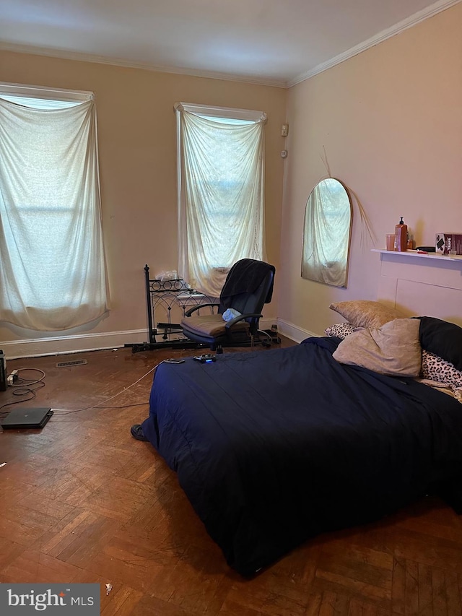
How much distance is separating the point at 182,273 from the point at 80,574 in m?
3.11

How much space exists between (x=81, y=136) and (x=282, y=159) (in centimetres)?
214

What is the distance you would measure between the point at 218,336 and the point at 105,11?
253cm

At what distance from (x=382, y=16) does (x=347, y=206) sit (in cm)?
141

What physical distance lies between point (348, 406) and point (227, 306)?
2165 mm

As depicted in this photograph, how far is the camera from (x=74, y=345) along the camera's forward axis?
427 cm

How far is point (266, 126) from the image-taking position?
4590 millimetres

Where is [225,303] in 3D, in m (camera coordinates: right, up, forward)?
(-0.05, 0.04, 4.15)

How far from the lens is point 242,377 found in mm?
2475

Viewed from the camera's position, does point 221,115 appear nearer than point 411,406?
No

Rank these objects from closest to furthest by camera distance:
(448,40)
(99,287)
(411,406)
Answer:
(411,406) → (448,40) → (99,287)

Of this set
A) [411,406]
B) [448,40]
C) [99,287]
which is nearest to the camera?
[411,406]

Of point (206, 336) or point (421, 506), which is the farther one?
point (206, 336)

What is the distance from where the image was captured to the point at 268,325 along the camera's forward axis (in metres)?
5.09

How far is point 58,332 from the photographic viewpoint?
421 cm

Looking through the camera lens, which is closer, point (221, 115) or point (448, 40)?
point (448, 40)

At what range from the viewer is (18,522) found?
6.50 ft

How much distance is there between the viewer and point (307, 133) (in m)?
4.34

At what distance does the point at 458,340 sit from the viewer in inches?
91.9

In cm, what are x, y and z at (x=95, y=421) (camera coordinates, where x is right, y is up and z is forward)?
(-93, -78, 291)

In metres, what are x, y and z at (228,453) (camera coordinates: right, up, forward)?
(-0.01, -0.60, 1.75)

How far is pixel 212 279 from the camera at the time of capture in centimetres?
455

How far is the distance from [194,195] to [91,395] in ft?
7.32
